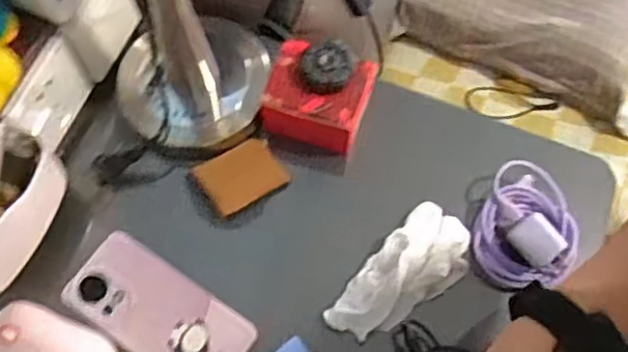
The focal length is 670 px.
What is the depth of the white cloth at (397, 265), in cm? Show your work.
Endpoints: (460, 220), (353, 334)
Physical span ≈ 13.6 cm
Span in the image = √((460 - 353)² + (334 - 220)²) = 156 px
Distance = focal length × physical span / span in the image = 670 × 13.6 / 156 = 58.4 cm
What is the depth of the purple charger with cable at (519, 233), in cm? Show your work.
Endpoints: (516, 159), (516, 290)
Physical span ≈ 11.9 cm
Span in the image = 290 - 159 = 131 px
Distance = focal length × physical span / span in the image = 670 × 11.9 / 131 = 60.9 cm
